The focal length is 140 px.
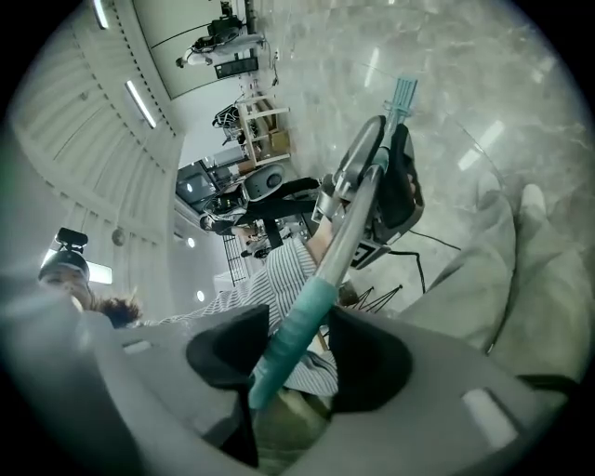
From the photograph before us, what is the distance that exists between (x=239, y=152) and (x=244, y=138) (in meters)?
3.642

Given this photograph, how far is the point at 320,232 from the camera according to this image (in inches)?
8.19

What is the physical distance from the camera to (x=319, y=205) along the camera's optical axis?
0.202 metres

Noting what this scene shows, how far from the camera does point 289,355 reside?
73 millimetres

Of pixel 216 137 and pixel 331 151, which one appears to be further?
pixel 216 137

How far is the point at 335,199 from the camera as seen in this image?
184 mm

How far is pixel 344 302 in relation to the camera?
160.9 cm

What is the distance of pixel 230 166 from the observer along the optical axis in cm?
527.6

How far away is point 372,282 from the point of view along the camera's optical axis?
4.131ft

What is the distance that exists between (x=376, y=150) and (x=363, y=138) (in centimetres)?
2.2

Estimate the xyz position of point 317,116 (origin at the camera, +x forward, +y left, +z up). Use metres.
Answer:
(1.218, -0.200, 1.278)

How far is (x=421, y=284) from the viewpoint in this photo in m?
0.703

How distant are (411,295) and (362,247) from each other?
40.70 inches

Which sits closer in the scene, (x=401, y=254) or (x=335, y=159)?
(x=401, y=254)

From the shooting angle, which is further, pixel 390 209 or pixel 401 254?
pixel 401 254

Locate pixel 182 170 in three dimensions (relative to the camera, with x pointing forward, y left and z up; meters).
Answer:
(4.494, 4.775, 2.730)

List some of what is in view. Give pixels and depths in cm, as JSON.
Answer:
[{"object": "teal end grip", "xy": [295, 327], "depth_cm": 8.0}]

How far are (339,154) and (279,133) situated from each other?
1.688 metres
